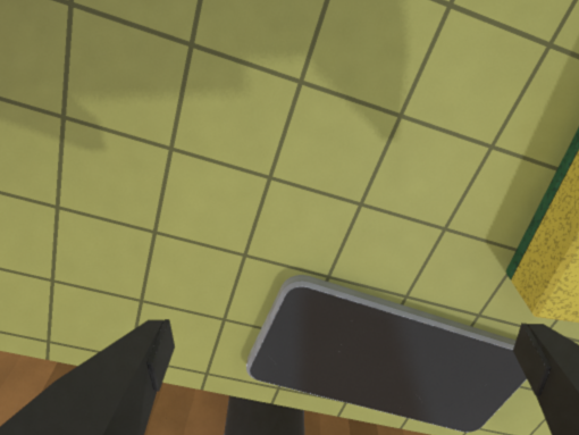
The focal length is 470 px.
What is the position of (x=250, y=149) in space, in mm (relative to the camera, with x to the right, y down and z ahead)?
(-16, -27, 191)

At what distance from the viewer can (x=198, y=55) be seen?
173mm

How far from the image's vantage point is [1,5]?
6.54 inches

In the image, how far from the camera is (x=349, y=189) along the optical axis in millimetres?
199

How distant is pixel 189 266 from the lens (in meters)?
0.219

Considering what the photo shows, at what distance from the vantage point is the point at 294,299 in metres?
0.219

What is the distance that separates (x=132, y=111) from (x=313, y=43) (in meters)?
0.073

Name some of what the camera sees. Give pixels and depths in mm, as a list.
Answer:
- phone (383, 356): 237 mm

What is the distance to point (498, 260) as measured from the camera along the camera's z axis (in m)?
0.217

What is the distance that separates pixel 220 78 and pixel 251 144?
2.7cm

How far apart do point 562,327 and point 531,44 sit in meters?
0.149

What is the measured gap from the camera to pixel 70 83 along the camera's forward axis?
0.586ft

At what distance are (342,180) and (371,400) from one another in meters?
0.132

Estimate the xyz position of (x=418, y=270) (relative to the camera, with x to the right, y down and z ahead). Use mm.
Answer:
(62, 26, 220)

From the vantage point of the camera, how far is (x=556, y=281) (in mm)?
183
